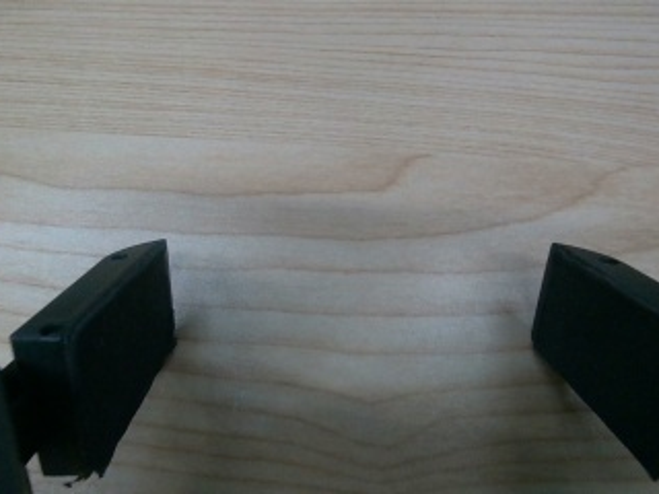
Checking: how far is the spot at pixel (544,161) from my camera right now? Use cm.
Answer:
~12.5 centimeters.
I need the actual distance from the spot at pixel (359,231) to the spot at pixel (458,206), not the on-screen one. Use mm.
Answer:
~27 millimeters.
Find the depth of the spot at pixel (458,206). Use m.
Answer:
~0.117 meters.
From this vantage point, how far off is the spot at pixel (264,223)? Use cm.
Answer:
~11.3 centimeters.
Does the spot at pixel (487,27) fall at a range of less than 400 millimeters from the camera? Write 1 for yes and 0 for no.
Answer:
1
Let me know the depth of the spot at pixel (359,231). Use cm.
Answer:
~11.3 centimeters.
